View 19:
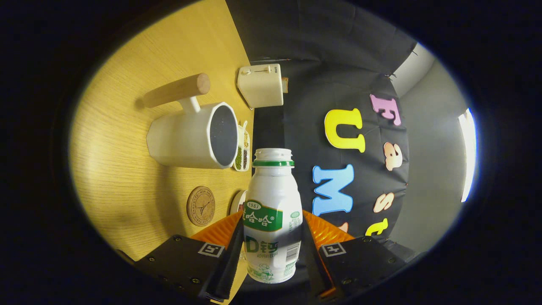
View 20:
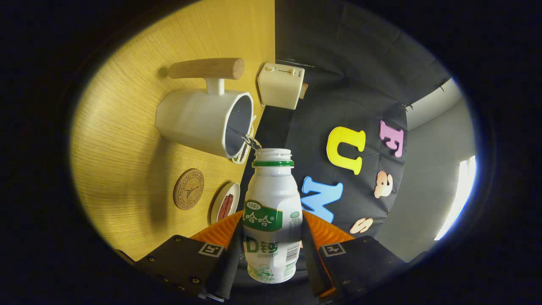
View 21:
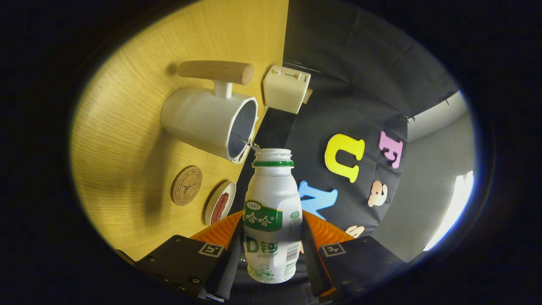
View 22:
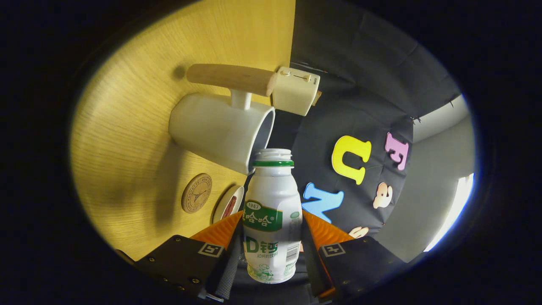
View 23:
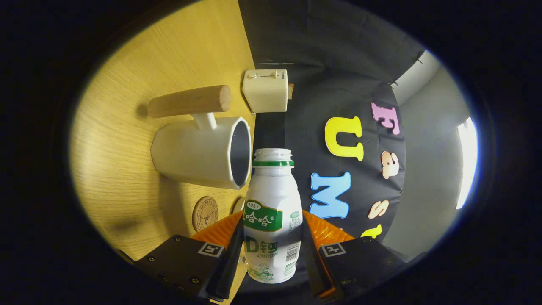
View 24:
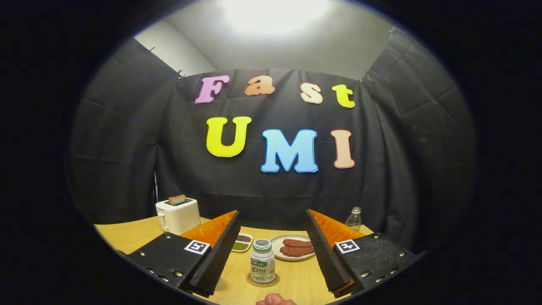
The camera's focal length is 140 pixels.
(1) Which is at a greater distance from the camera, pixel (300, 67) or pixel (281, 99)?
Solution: Pixel (300, 67).
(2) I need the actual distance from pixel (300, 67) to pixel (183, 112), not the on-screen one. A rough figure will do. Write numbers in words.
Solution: One hundred fifty-four centimetres.
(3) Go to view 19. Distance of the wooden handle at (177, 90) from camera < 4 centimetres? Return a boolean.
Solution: False
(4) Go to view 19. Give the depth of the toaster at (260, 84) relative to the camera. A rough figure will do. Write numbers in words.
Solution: Forty-one centimetres.
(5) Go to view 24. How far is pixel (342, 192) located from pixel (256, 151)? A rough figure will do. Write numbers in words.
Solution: Sixty-two centimetres.
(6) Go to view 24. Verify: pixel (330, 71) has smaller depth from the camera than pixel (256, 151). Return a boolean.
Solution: False
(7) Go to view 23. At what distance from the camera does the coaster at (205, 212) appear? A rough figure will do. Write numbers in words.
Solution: Twenty-one centimetres.
